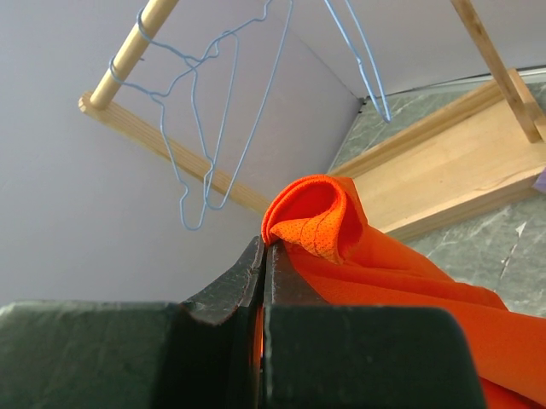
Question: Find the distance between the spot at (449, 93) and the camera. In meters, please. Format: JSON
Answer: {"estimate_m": 0.754}

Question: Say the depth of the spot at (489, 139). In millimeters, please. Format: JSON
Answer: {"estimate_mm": 620}

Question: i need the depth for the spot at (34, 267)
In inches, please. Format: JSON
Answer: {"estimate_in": 24.9}

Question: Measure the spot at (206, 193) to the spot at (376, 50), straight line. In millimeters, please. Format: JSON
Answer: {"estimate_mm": 534}

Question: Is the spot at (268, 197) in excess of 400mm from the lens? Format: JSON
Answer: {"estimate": true}

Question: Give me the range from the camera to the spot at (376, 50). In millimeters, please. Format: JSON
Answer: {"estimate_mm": 807}

